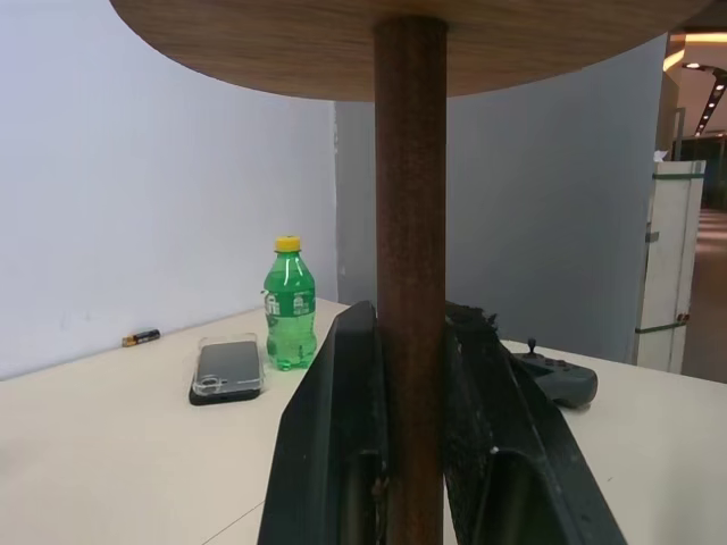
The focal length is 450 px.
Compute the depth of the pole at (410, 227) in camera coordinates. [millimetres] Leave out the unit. 77
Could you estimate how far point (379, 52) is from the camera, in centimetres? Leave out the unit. 8.0
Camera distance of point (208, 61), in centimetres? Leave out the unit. 9.8
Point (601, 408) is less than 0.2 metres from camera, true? no
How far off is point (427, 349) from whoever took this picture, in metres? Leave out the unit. 0.078
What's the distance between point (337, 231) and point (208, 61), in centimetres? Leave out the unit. 88.4
